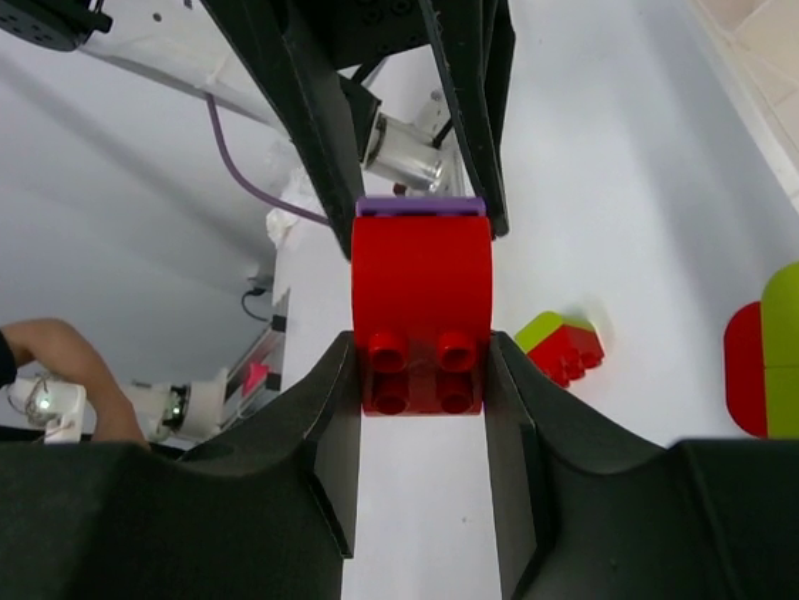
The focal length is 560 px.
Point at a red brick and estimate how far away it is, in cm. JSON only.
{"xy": [422, 287], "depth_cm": 12.3}
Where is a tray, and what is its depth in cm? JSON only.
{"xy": [717, 31], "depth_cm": 25.5}
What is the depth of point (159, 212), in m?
1.265
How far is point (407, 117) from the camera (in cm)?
74.9
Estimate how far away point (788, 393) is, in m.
0.239
